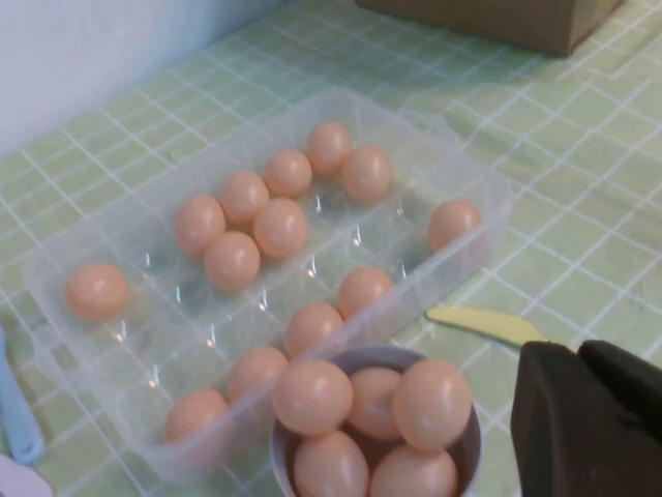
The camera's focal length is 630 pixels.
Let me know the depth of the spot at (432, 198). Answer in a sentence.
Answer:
The spot at (432, 198) is at a depth of 524 mm.
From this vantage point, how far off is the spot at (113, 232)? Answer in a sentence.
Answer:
The depth at the spot at (113, 232) is 509 mm.
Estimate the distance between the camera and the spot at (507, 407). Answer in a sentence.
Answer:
From the viewpoint of this photo, the spot at (507, 407) is 88 mm away.
